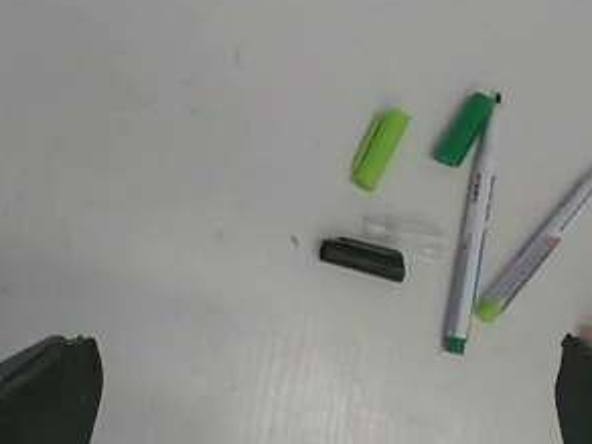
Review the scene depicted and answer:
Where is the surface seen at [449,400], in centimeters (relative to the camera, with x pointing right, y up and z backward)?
(7.4, -8.7, -38.1)

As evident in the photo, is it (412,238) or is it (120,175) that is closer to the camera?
(120,175)

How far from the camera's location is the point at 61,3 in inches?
14.36

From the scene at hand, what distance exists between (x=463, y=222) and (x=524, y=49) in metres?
0.10

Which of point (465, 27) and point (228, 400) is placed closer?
point (228, 400)

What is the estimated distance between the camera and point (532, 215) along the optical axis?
1.326ft

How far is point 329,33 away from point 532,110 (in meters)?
0.11

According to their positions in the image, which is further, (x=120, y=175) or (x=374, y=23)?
(x=374, y=23)

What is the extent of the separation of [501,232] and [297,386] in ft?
0.43

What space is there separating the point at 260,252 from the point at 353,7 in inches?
5.17

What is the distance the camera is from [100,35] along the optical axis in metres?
0.37

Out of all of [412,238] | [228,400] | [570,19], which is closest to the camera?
[228,400]

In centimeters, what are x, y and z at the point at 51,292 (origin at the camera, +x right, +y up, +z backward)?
(-10.6, -3.1, -34.6)

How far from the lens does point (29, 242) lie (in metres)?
0.35

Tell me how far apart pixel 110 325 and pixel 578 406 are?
25.4cm

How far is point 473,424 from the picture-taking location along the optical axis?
38.2cm

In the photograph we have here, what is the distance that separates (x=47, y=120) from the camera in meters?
0.36

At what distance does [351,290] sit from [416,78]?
0.11 metres

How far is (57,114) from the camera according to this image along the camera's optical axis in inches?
14.07

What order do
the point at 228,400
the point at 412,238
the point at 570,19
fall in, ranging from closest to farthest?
the point at 228,400 → the point at 412,238 → the point at 570,19

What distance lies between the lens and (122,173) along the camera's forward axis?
36.0cm

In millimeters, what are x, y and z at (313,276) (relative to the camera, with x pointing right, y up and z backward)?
(8, -26, -374)

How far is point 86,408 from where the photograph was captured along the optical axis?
14.7cm
